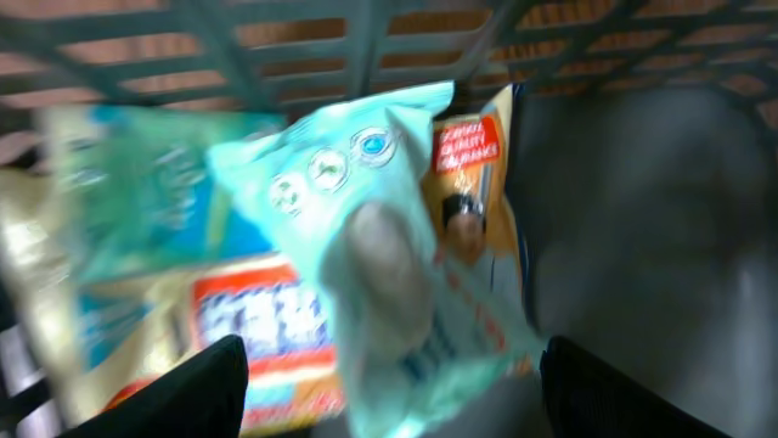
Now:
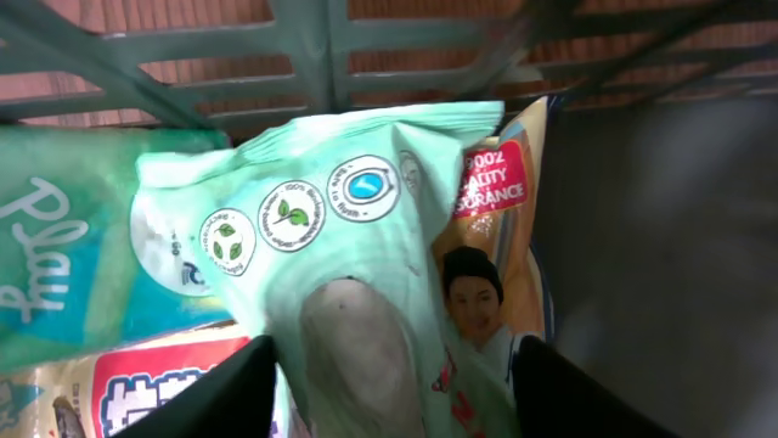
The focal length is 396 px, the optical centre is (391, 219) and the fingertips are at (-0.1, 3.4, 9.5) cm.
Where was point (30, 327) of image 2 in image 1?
[171, 240]
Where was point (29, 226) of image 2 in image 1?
[170, 173]
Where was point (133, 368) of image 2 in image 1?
[220, 287]
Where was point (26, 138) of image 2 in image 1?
[165, 117]
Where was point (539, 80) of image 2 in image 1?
[505, 73]
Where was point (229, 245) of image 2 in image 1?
[288, 195]
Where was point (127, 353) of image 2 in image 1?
[215, 276]
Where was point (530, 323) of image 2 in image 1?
[507, 249]
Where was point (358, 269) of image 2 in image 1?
[374, 197]
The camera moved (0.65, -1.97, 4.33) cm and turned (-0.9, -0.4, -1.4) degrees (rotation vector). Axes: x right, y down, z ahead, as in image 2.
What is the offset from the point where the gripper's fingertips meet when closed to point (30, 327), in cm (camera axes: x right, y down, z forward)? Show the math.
Match in image 1: (171, 240)
Lens distortion: small
With the camera's turn undone = (171, 240) rotated by (0.9, 0.4, 1.4) degrees = (174, 228)
Shift in x = 174 − 30 = 144 px
Pixels from centre = 174 − 391 = -217 px
Depth = (focal length × move right − pixels from centre × move ahead) / shift = (396 × 0.65 − (-217) × 4.33) / 144 = (257.4 − (-939.61)) / 144 = 1197.01 / 144 = 8.3 cm
Right of the camera = (x − centre x) × depth / focal length = (30 − 391) × 8.3 / 396 = -7.6 cm
Down from the camera = (y − centre y) × depth / focal length = (327 − 219) × 8.3 / 396 = 2.3 cm
Offset = (right, down, depth) − fingertips = (-7.6, 2.3, 8.3) − (-0.1, 3.4, 9.5) = (-7.5, -1.1, -1.2) cm
Between the fingers? no
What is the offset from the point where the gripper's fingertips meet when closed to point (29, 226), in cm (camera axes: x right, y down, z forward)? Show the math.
Match in image 1: (170, 173)
Lens distortion: small
With the camera's turn undone = (170, 173) rotated by (0.9, 0.4, 1.4) degrees = (174, 162)
Shift in x = 174 − 29 = 145 px
Pixels from centre = 174 − 391 = -217 px
Depth = (focal length × move right − pixels from centre × move ahead) / shift = (396 × 0.65 − (-217) × 4.33) / 145 = (257.4 − (-939.61)) / 145 = 1197.01 / 145 = 8.3 cm
Right of the camera = (x − centre x) × depth / focal length = (29 − 391) × 8.3 / 396 = -7.6 cm
Down from the camera = (y − centre y) × depth / focal length = (226 − 219) × 8.3 / 396 = 0.1 cm
Offset = (right, down, depth) − fingertips = (-7.6, 0.1, 8.3) − (-0.1, 3.4, 9.5) = (-7.5, -3.3, -1.2) cm
Between the fingers? no
